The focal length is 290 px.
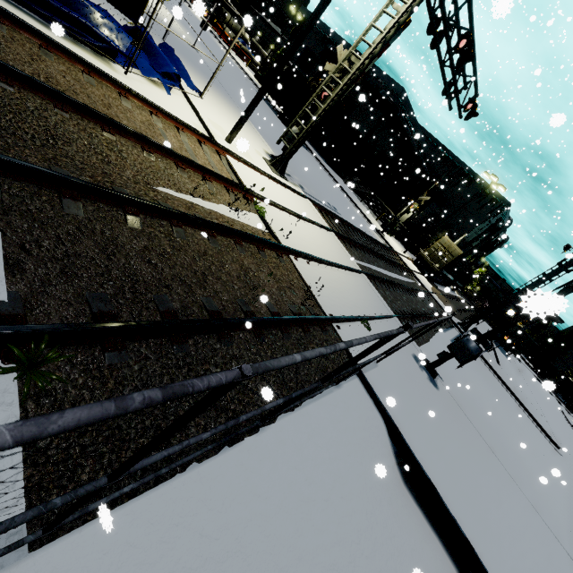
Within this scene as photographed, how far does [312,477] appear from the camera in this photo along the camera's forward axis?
3537 millimetres

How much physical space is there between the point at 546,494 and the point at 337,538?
1279 centimetres

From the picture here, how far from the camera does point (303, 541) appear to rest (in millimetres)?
2967

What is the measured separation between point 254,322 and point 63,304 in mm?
2317

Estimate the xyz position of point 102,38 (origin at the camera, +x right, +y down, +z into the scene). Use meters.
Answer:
(-4.68, -6.30, 7.29)

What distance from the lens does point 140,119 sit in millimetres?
6430

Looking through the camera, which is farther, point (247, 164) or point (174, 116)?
point (247, 164)

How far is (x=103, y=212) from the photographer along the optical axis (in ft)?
12.3

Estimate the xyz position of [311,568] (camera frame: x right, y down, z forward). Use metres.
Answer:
(0.25, 2.82, 2.86)

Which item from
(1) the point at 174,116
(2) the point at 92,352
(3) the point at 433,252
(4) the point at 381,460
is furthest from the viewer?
(3) the point at 433,252

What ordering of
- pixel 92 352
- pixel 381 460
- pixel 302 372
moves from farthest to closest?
pixel 381 460, pixel 302 372, pixel 92 352

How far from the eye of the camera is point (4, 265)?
8.25 ft

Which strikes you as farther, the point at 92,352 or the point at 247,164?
the point at 247,164

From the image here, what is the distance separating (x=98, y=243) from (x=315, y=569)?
13.9 feet

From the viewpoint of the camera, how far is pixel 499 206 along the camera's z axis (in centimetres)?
4969

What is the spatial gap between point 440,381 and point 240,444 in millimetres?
8557

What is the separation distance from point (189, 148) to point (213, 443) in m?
7.14

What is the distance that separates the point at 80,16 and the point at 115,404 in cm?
1026

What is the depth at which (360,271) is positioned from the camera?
1105 centimetres

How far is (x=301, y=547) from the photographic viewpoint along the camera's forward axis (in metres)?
2.91

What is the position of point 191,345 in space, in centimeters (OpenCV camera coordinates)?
(-112, 69, 336)

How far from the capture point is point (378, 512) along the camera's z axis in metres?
4.11

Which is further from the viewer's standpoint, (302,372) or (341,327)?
(341,327)
